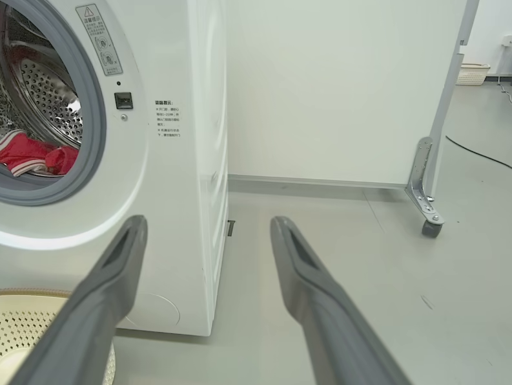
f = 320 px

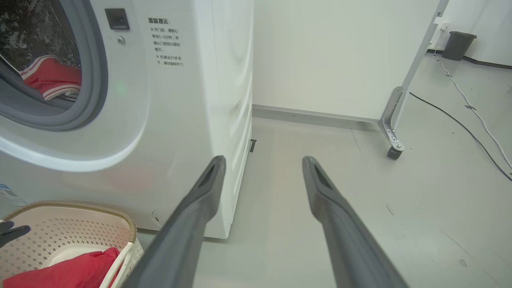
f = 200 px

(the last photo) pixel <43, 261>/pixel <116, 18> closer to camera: Pixel <116, 18>.
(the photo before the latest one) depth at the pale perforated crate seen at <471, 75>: 276.3 cm.
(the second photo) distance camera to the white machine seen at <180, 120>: 26.0 cm.
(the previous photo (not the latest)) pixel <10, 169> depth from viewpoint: 48.8 cm.
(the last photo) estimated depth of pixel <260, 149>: 77.5 cm.
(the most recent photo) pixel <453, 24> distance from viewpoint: 210.3 cm.
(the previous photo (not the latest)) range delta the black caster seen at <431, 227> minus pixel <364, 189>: -25.5 cm.
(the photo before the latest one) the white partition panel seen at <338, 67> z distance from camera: 89.4 cm.
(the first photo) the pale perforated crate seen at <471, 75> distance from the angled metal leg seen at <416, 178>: 222.6 cm.
